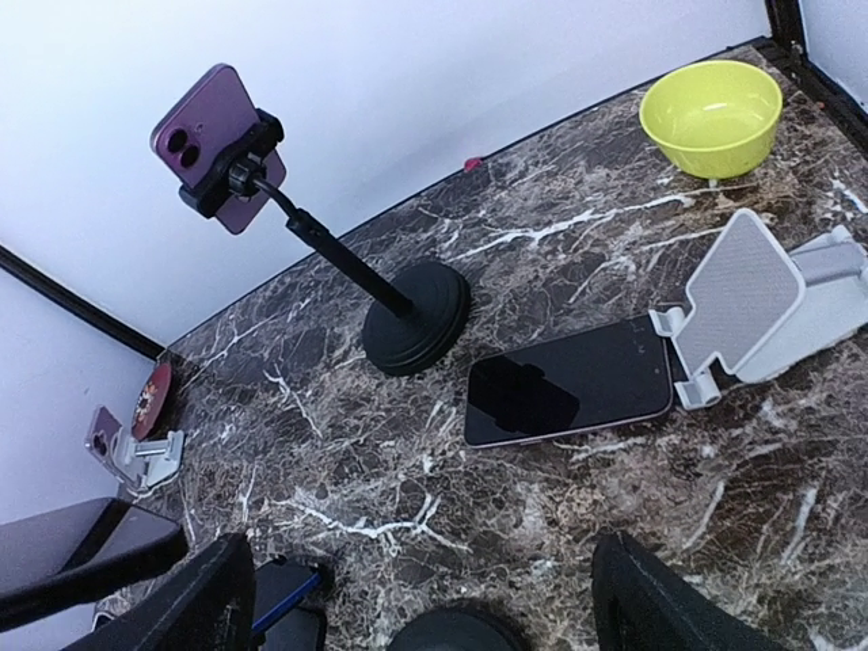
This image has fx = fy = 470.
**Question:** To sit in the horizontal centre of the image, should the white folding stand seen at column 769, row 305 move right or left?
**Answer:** Left.

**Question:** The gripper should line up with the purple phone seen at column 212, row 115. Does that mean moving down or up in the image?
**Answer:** Up.

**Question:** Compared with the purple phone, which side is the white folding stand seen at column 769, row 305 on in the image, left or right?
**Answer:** Right.

